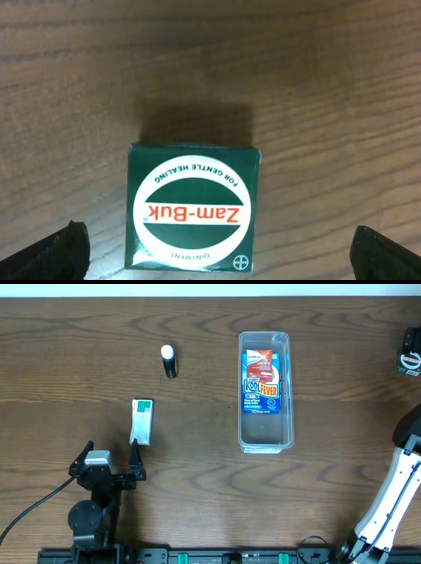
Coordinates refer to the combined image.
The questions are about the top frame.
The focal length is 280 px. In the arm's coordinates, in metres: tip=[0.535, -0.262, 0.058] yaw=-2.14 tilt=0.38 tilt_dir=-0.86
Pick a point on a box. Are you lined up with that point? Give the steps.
Box: at (193, 209)
Where the gripper would land: (210, 213)
Gap right in the picture ≈ -0.008 m
Gap up in the picture ≈ 0.002 m
Picture right, in the arm's axes = (cos(yaw), sin(yaw)) = (cos(-2.14), sin(-2.14)) = (-0.539, -0.842)
Picture up, in the arm's axes = (-sin(yaw), cos(yaw)) = (0.842, -0.539)
Move = gap right · picture right + gap up · picture up = -0.008 · (-0.539, -0.842) + 0.002 · (0.842, -0.539) = (0.006, 0.006) m
Target = tip + move = (0.535, -0.262) + (0.006, 0.006) = (0.541, -0.256) m
Length of the move = √(0.006² + 0.006²) = 0.008 m
Lined up (within 0.02 m)? 0.008 < 0.02, so yes
